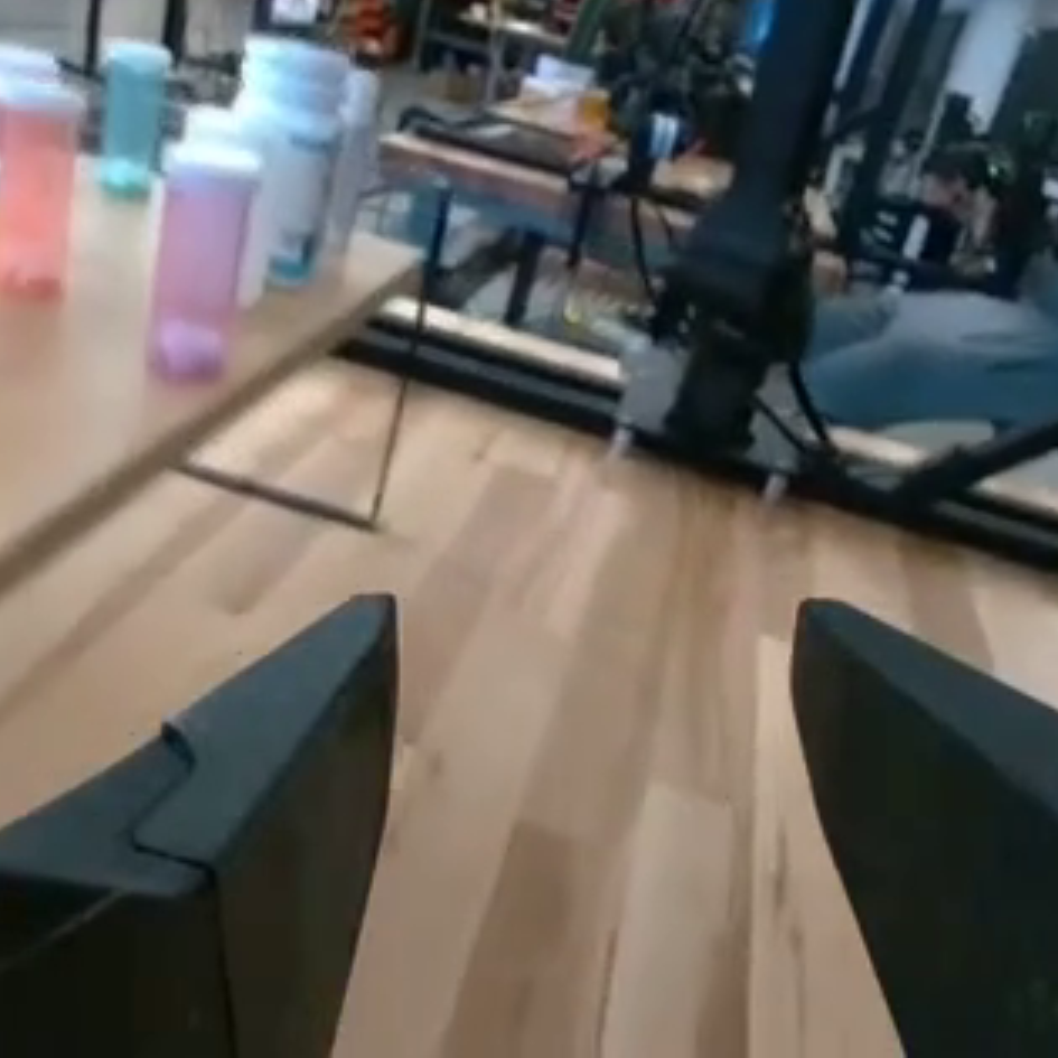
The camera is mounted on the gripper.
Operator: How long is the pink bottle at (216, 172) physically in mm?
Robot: My estimate is 63 mm.
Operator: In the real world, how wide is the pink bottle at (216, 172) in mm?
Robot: Maybe 23 mm.
